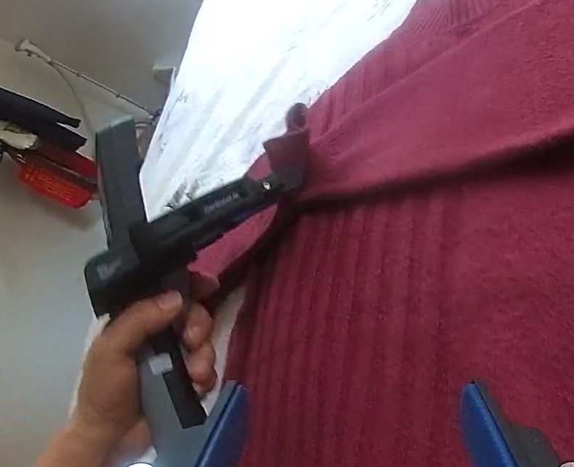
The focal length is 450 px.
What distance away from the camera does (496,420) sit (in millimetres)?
88

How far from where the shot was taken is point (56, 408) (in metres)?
2.097

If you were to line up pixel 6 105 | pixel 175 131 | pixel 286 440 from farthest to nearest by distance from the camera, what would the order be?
1. pixel 6 105
2. pixel 175 131
3. pixel 286 440

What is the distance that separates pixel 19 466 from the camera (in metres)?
1.844

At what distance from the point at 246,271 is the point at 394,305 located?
0.185m

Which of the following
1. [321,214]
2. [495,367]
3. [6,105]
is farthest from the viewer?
[6,105]

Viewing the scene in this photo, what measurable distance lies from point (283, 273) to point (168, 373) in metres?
0.137

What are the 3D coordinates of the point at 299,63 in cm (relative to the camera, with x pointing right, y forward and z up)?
(1.2, 59.7, 24.0)

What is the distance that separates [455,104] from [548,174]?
99mm

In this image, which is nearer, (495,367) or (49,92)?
(495,367)

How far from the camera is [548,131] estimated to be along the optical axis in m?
0.197

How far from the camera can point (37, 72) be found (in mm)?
2317

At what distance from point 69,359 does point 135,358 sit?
2353mm

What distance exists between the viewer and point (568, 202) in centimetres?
18.1

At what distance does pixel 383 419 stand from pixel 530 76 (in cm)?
21.7

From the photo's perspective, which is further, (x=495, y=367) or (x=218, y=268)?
(x=218, y=268)

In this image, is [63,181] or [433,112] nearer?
[433,112]

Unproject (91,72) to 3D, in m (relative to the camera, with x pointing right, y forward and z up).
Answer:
(-1.269, 2.519, 1.032)

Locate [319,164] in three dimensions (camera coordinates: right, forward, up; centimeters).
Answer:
(2.8, 38.5, 6.0)

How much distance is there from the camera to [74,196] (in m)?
2.233

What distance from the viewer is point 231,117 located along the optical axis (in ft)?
2.384

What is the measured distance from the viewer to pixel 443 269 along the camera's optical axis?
0.764ft

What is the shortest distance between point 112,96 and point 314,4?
2.425 m
